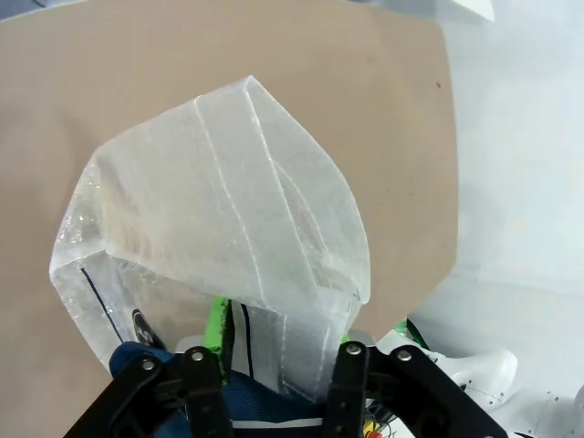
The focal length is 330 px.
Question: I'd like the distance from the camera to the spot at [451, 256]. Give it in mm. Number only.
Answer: 736

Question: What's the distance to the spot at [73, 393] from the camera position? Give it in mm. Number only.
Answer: 262

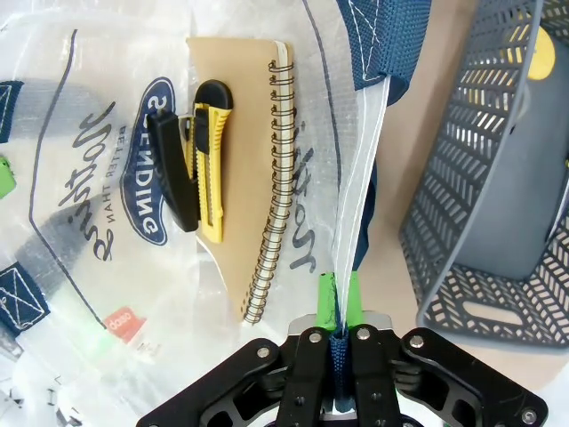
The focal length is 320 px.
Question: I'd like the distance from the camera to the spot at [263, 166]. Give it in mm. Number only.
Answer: 156

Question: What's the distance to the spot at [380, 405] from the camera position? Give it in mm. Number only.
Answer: 69

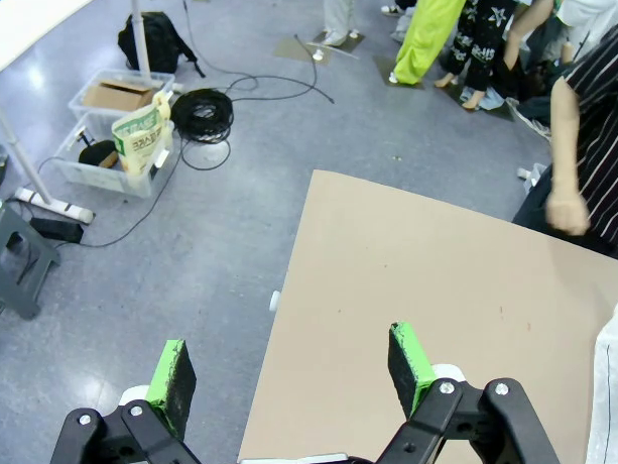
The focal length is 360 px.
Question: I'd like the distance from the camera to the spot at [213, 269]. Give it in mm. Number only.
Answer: 1505

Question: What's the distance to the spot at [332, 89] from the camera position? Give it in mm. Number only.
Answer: 2220

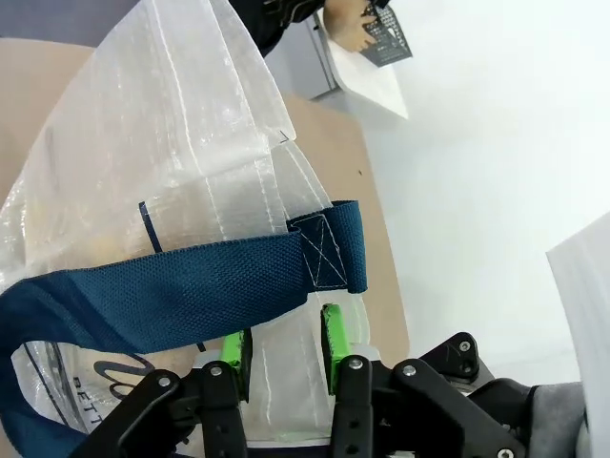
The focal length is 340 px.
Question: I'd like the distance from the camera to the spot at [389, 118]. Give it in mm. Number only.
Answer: 1126

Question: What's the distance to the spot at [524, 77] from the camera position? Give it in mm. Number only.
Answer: 890

